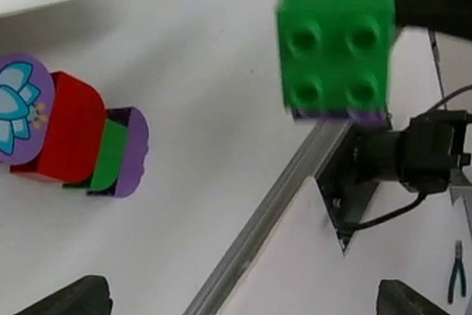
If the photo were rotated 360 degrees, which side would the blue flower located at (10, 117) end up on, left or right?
left

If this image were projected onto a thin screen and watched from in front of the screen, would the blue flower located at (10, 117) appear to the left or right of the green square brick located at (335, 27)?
left

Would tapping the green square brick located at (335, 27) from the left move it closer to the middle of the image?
no

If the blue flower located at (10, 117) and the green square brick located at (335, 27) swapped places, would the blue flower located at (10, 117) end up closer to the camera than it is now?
yes

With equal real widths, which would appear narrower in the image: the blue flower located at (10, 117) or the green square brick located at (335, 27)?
the blue flower

